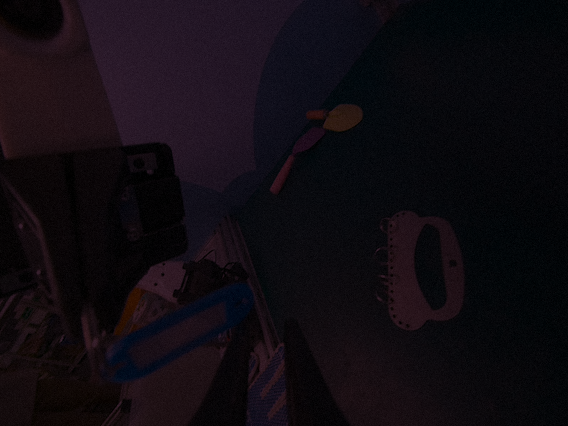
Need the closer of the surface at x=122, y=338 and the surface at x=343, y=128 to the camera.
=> That's the surface at x=122, y=338.
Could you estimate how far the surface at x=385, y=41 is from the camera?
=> Close to 596 millimeters.
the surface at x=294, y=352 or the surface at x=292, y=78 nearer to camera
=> The surface at x=294, y=352 is nearer the lens.
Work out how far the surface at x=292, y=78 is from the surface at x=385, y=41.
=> 243 millimeters
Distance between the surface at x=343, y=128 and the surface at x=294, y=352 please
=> Close to 543 millimeters.
